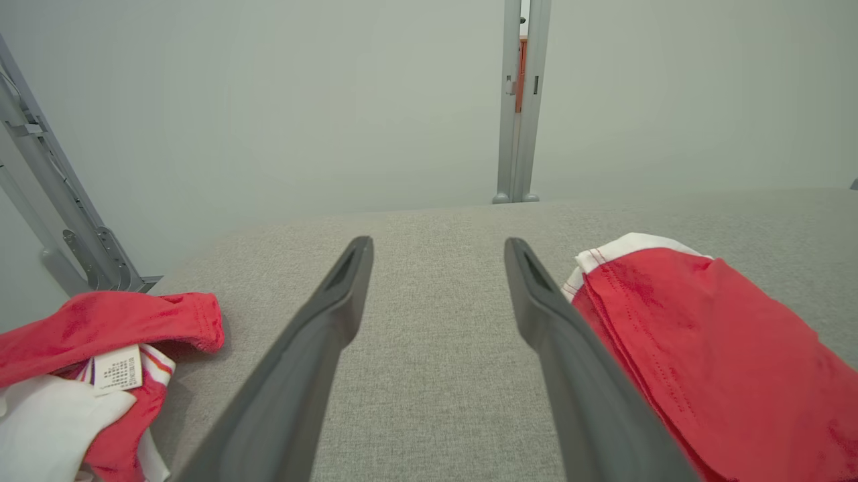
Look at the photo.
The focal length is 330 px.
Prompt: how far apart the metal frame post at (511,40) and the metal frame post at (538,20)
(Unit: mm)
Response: 57

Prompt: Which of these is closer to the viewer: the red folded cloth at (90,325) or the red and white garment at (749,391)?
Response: red and white garment

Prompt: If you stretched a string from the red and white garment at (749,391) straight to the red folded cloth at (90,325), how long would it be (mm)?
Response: 472

